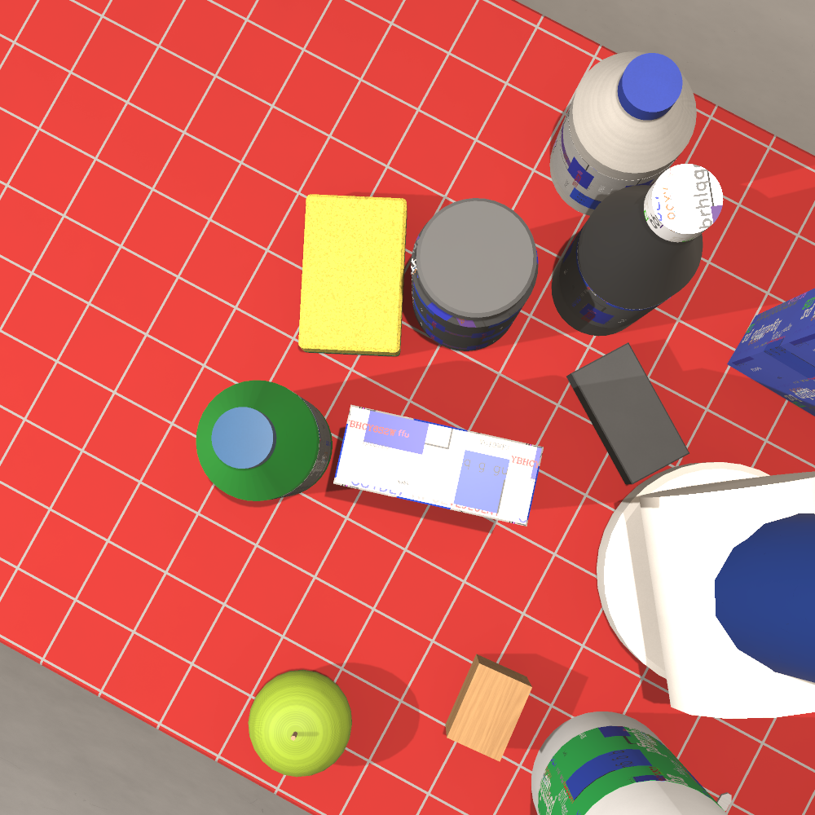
Question: How far is the bottle at pixel (622, 128) away from the block at pixel (487, 707)? Answer in cm. No need to be exact.
Answer: 33

Question: How far does the camera sit from the sponge at pixel (353, 275)? Answer in cm. No need to be exact.
Answer: 68

Question: Tell me the distance from the camera to the block at pixel (487, 707). Answer in cm. No need to be exact.
Answer: 66

